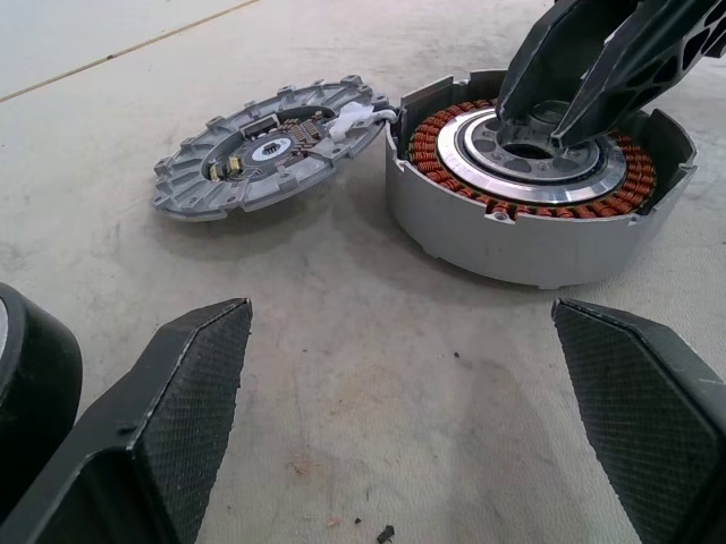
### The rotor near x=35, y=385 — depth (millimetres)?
74

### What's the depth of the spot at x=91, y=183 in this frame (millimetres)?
174

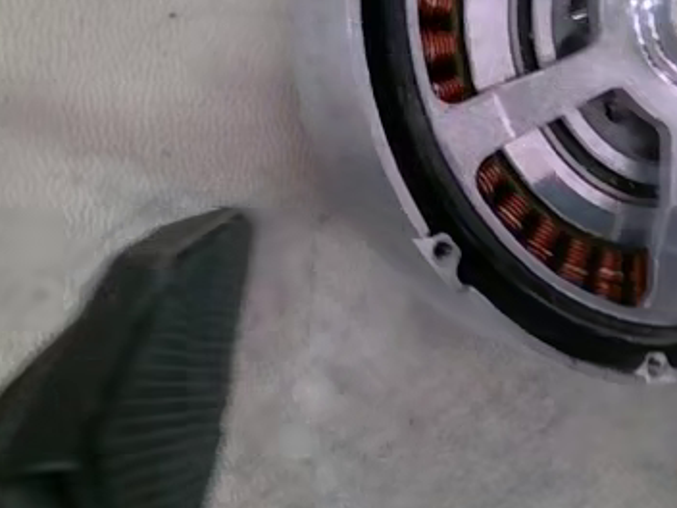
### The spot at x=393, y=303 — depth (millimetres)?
113

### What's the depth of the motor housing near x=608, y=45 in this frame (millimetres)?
97

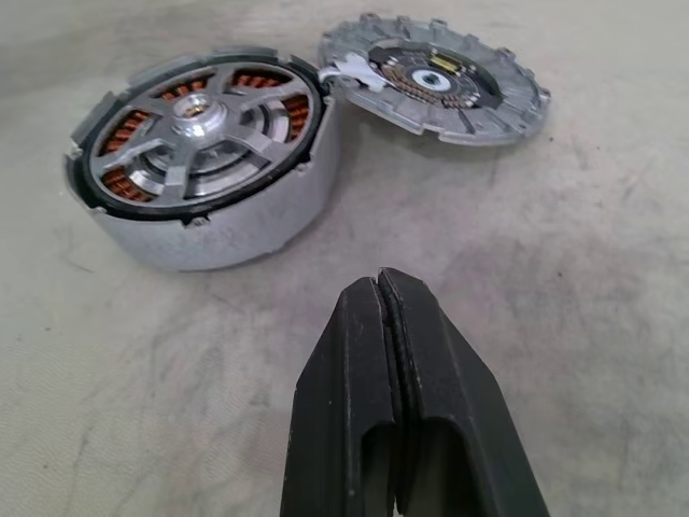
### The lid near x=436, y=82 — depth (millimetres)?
159

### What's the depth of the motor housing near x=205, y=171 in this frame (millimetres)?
127

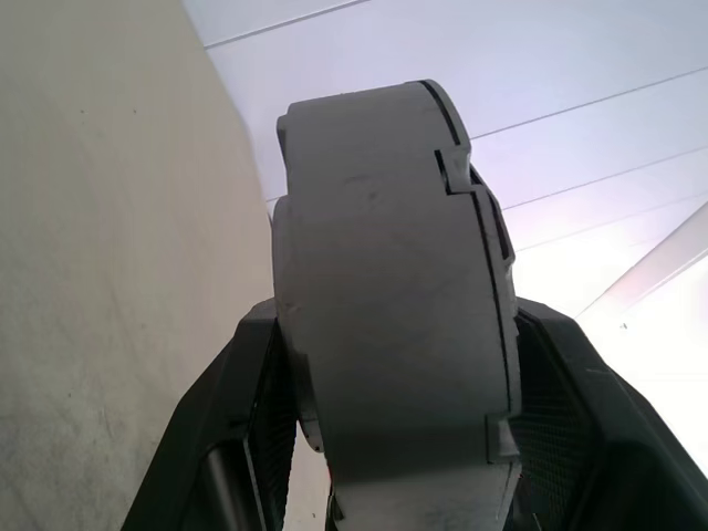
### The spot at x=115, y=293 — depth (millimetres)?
210

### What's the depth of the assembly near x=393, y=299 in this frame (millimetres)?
68

